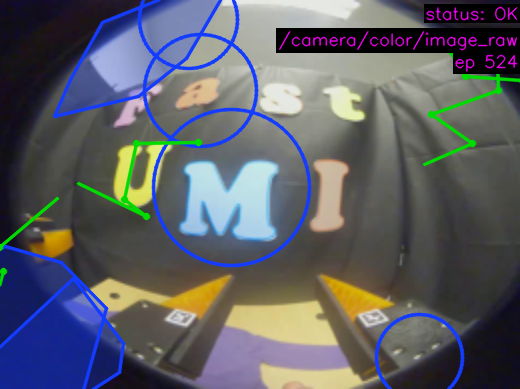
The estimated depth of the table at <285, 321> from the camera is 0.46 meters.
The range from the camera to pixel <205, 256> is 0.60 meters.
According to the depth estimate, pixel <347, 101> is 0.75 meters from the camera.
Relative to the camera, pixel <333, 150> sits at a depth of 0.68 meters.
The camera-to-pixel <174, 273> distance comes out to 0.59 meters.
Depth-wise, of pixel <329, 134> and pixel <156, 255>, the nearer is pixel <156, 255>.
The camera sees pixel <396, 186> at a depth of 0.62 meters.
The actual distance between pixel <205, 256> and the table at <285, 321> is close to 0.40 meters.
